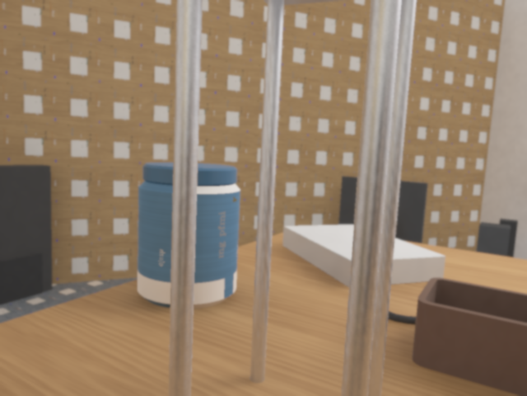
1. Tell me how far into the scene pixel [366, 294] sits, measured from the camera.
~129 mm.
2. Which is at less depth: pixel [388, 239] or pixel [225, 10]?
Pixel [388, 239].
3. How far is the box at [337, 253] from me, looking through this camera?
~441 mm.
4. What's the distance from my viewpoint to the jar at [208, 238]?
~338 mm.
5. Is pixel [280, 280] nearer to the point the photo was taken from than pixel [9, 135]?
Yes.
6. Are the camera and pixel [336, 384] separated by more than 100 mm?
Yes.
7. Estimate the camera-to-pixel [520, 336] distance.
~241 mm.
